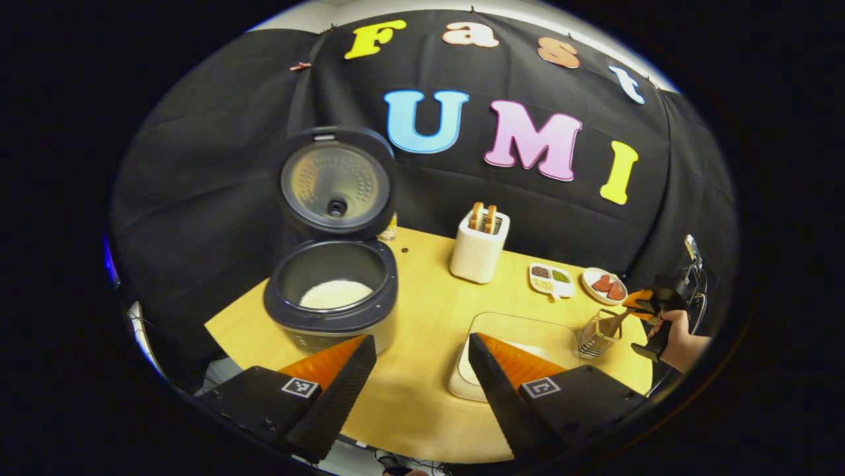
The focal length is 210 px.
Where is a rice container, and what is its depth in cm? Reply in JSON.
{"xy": [521, 330], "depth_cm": 34.4}
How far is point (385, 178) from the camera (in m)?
0.334
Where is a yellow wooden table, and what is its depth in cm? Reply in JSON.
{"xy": [422, 390], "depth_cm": 27.5}
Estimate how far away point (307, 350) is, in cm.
26.2
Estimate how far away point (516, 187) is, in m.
0.709
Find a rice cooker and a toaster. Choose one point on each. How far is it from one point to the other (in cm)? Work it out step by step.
Rice cooker: at (334, 301), depth: about 38.0 cm
Toaster: at (476, 246), depth: about 51.8 cm
Gap across the image: about 33.5 cm
Depth gap = 51.8 - 38.0 = 13.8 cm
Distance = sqrt(gap across the image^2 + depth gap^2) = sqrt(33.5^2 + 13.8^2) = 36.2 cm
